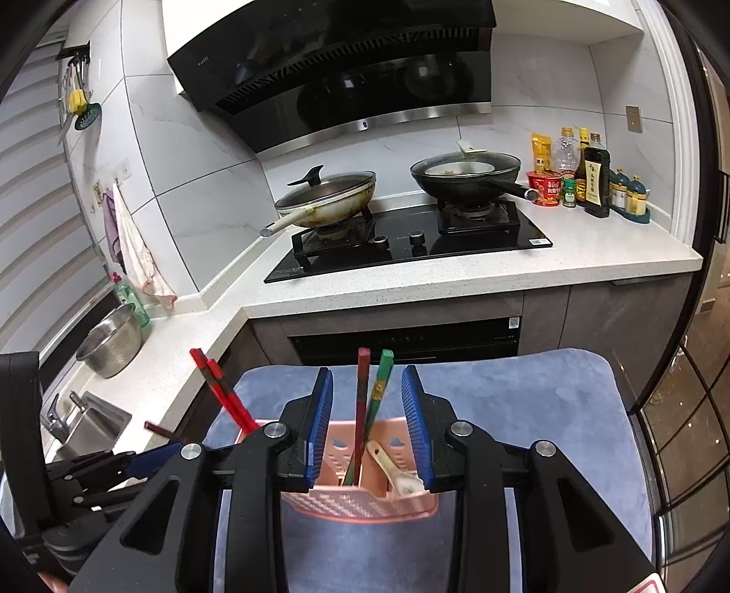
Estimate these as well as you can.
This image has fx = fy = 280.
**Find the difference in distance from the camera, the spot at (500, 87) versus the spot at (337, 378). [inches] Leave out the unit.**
8.6

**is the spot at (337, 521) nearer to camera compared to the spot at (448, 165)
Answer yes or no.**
Yes.

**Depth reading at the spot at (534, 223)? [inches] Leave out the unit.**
26.9

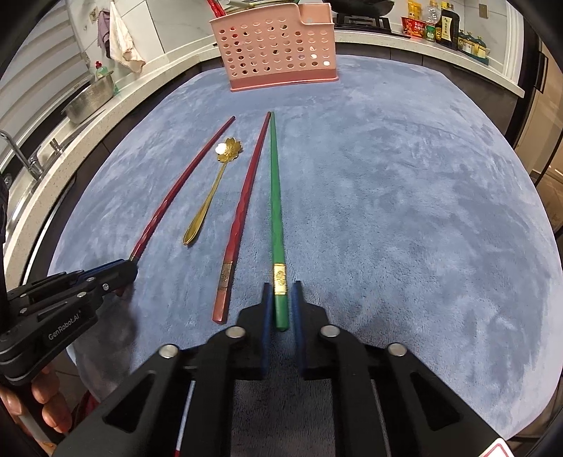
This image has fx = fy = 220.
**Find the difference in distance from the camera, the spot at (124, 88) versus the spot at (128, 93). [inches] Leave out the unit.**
8.0

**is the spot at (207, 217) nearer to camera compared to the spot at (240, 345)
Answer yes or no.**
No.

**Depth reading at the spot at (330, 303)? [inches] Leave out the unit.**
4.7

